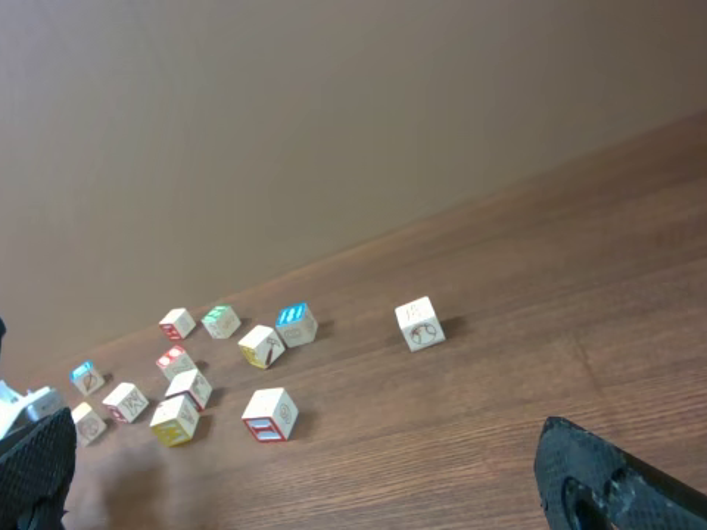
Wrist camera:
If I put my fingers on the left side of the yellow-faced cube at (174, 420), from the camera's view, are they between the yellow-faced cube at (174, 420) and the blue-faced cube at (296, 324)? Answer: no
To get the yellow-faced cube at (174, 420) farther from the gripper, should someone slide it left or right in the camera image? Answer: left
